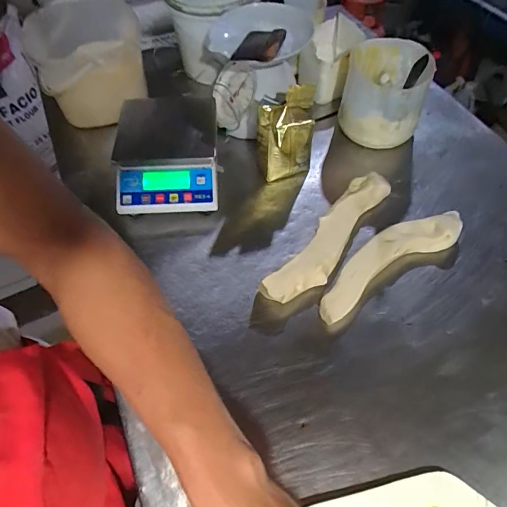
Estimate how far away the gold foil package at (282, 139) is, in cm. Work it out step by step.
Edges: (290, 86), (289, 177)
Real size ≈ 16.2 cm
Apparent size = sqrt((290 - 289)^2 + (177 - 86)^2) = 91 px
Focal length ≈ 400 px
Depth = focal length * real size / apparent size = 400 * 16.2 / 91 = 71.2 cm
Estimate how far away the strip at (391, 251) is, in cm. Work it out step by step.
Edges: (319, 307), (459, 213)
Real size ≈ 27.3 cm
Apparent size = sqrt((459 - 319)^2 + (307 - 213)^2) = 169 px
Depth = focal length * real size / apparent size = 400 * 27.3 / 169 = 64.6 cm
